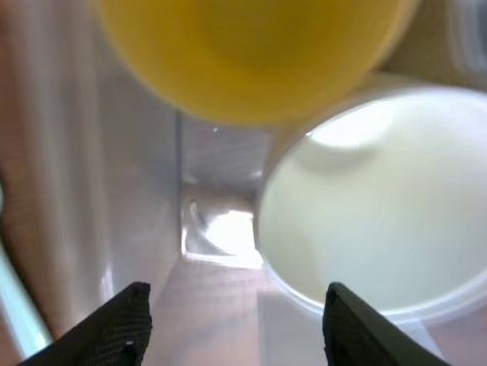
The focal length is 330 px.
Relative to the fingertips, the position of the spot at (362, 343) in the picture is lower.
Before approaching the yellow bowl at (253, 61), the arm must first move 1.1 cm right and 5.5 cm up.
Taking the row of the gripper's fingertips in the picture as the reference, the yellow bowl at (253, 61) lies above it.
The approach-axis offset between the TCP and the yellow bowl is 9.8 cm.
